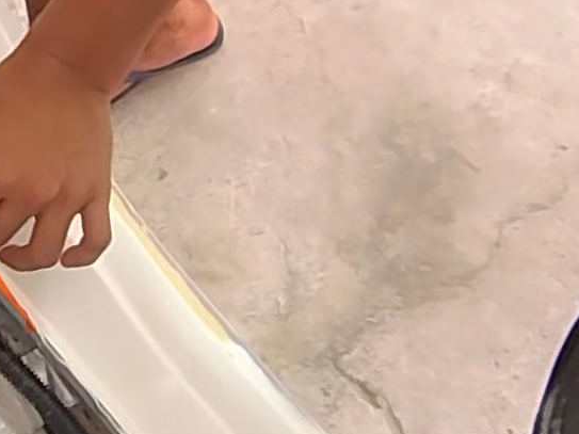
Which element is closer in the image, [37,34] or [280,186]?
[37,34]

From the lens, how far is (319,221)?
987mm

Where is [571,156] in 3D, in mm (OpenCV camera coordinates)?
(379, -78, 1072)

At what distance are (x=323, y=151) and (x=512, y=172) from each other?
0.254 meters

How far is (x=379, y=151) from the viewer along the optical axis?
1.045 meters

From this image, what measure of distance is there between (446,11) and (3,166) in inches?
35.63

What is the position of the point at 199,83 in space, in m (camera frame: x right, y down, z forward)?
(-0.127, -0.182, 1.038)

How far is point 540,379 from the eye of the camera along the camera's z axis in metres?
0.938

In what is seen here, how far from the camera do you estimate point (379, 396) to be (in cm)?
90.8

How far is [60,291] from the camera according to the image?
0.519m

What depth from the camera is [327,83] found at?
3.497 ft

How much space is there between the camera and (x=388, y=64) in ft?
3.575

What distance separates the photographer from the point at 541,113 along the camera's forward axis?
1102 millimetres

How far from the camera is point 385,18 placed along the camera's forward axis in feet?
3.677

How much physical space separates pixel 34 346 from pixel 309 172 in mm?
558

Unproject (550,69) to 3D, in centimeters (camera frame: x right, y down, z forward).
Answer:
(36.7, -20.4, 112.9)

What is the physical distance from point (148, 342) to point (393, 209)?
0.551 m

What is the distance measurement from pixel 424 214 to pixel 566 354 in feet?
1.879

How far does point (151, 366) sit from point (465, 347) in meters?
0.530
